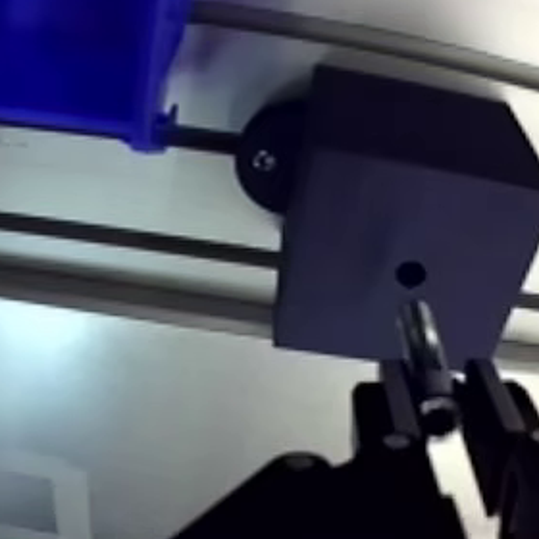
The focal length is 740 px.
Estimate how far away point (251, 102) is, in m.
0.263
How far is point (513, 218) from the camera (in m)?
0.212
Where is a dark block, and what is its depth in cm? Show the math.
Pixel: (424, 189)
Edges: (291, 204), (534, 252)
Apparent size = sqrt((534 - 291)**2 + (252 - 204)**2) = 248 px
Real size ~ 7.6 cm
Depth = focal length * real size / apparent size = 740 * 7.6 / 248 = 22.7 cm
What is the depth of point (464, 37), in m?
0.245
